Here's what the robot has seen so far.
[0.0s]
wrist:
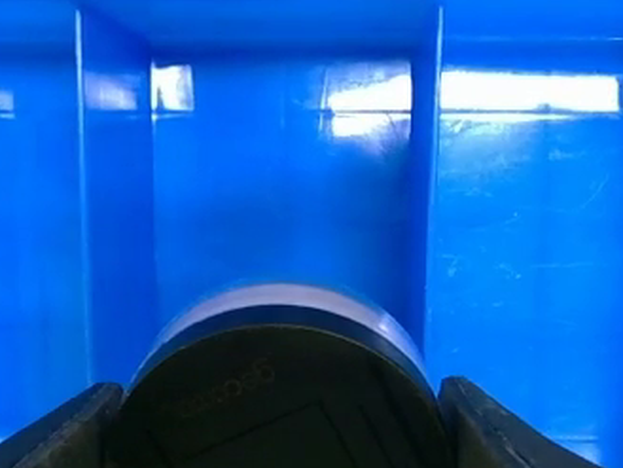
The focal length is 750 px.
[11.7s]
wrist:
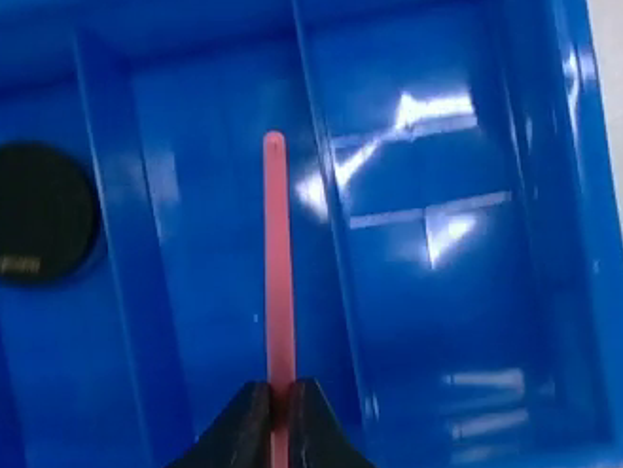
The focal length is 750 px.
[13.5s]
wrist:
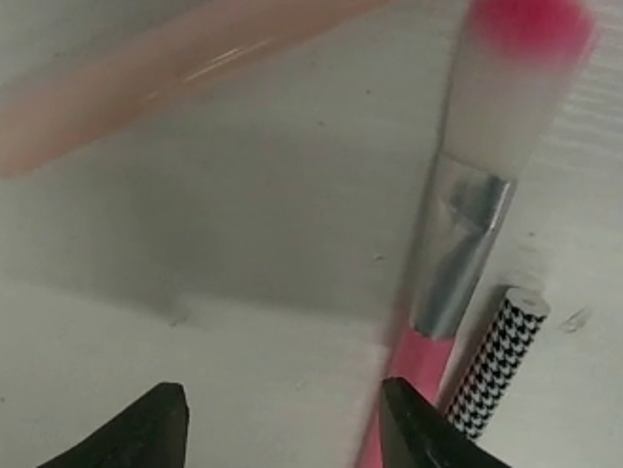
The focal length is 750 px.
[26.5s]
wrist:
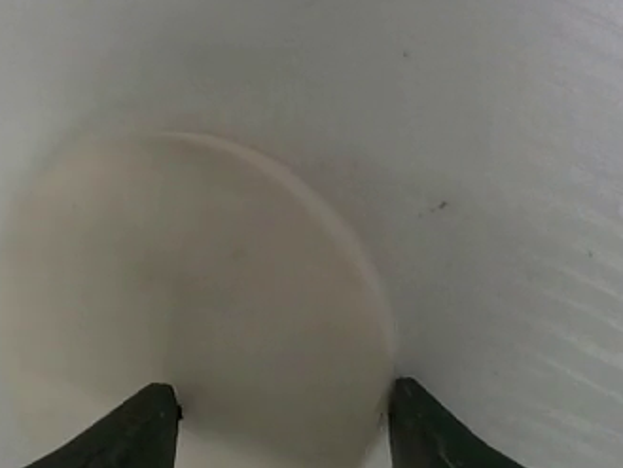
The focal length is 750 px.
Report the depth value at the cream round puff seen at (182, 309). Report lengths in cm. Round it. 15 cm.
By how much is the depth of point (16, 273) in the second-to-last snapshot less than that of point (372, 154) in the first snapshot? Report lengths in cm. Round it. 6 cm.
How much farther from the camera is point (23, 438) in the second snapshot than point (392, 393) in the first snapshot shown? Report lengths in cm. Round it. 21 cm.
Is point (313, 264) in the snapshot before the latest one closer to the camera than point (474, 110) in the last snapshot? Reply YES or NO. NO.
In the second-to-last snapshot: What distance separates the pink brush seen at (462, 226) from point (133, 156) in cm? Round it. 6 cm.
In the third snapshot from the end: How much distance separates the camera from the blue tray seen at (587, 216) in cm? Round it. 25 cm.
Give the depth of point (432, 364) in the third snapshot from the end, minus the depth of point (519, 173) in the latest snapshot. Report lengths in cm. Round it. 19 cm.
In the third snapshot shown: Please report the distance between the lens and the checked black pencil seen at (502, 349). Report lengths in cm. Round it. 15 cm.
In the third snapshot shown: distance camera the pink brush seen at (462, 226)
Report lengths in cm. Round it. 14 cm.
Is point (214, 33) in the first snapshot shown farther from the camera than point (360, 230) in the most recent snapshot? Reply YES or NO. YES.
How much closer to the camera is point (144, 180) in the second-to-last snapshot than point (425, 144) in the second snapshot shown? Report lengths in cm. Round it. 17 cm.
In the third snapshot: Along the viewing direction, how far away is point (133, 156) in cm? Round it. 15 cm.
